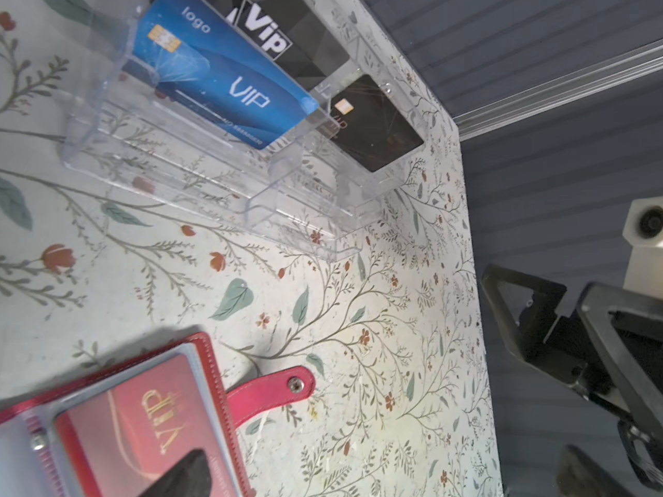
<question>Which of the red VIP card seen at (126, 434) or the blue card seen at (216, 73) has the larger y coordinate if y increases downward in the image?</question>
<answer>the red VIP card</answer>
<question>If the red VIP card seen at (126, 434) were moved farther out on its current side of the gripper, which way would it go in the image, right or left?</question>
<answer>left</answer>
